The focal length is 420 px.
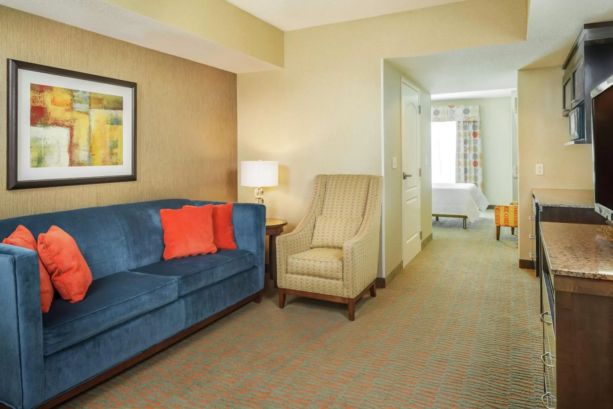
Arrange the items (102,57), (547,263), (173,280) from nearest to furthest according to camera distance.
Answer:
(547,263) → (173,280) → (102,57)

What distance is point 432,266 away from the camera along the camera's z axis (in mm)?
4789

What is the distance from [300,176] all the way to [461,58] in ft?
6.24

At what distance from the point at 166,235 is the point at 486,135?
27.3 feet

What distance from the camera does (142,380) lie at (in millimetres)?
2357

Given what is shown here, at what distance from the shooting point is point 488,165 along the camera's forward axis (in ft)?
31.5

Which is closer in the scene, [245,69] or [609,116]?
[609,116]

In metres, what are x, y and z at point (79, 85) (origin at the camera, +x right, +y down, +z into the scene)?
(-1.62, -0.84, 3.03)

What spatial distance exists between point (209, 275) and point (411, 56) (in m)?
2.63

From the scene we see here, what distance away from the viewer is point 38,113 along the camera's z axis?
277 centimetres

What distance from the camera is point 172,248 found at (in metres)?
3.21

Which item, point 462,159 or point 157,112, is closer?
point 157,112

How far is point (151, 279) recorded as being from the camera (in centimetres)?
265

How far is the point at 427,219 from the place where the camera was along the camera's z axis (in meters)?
6.09

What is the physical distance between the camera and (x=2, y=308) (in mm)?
1863

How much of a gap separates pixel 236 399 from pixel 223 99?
3205 mm

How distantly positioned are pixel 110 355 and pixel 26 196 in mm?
1244

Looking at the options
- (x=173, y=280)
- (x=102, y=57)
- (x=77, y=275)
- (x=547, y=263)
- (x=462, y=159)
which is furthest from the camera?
(x=462, y=159)

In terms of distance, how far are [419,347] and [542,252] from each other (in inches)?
37.8

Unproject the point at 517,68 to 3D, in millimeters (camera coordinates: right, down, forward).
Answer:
(2145, -1384, 4324)

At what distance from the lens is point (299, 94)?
14.4 feet

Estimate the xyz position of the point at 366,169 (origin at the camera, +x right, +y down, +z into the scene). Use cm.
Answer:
(58, -33, 410)

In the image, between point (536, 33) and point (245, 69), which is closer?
point (536, 33)
